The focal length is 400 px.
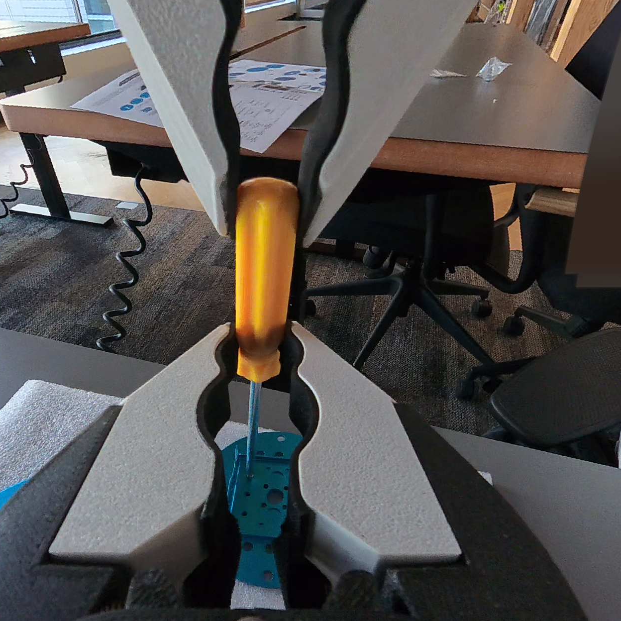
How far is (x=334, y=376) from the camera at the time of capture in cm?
10.4

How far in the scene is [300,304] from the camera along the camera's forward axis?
2.305ft

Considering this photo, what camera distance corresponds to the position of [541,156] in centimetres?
43.5

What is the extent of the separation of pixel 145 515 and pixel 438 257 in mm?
962

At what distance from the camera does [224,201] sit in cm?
10.2

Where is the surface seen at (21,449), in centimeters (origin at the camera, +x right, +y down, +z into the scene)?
(-16.2, 7.8, 19.8)

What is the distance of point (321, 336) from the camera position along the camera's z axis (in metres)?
1.386

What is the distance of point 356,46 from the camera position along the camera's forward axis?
82 millimetres

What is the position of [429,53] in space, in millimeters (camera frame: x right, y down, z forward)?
(21, -46, 85)

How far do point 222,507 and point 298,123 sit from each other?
47.7 cm

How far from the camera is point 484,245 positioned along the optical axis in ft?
3.369

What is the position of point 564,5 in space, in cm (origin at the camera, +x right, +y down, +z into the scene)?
(234.0, -282.3, 456.3)

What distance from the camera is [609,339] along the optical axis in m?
0.476

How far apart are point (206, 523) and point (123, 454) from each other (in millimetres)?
24

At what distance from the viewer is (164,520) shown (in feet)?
0.203
